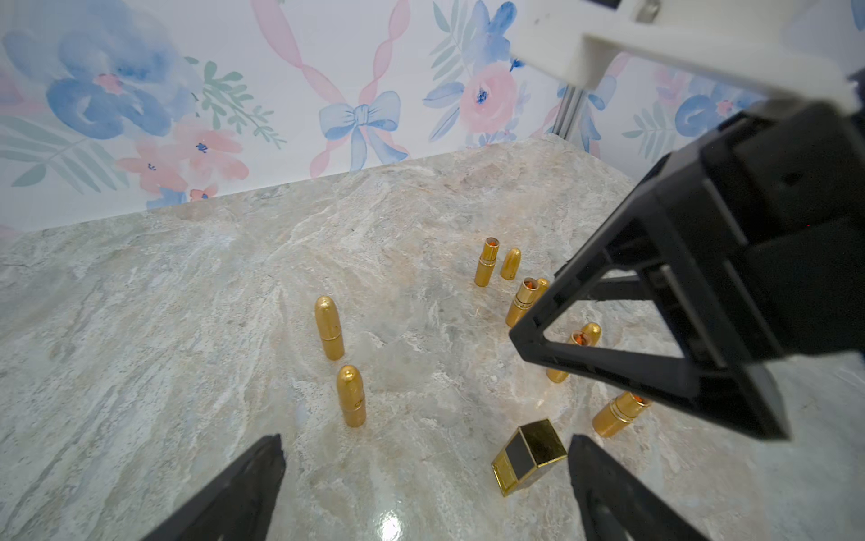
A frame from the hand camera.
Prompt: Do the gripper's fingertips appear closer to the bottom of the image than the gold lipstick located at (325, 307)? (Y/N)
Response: Y

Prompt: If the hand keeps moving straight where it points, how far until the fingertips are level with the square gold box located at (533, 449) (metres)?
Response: 0.056 m

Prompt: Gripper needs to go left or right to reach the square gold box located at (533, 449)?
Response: Right

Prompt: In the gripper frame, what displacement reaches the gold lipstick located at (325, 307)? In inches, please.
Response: 3.2 in left, 1.8 in down, 5.8 in forward

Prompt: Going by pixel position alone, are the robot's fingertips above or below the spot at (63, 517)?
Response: Above

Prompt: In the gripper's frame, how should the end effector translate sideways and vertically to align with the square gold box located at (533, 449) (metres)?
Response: 0.064 m right, 0.082 m down

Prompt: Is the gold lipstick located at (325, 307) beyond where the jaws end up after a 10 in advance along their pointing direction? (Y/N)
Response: N

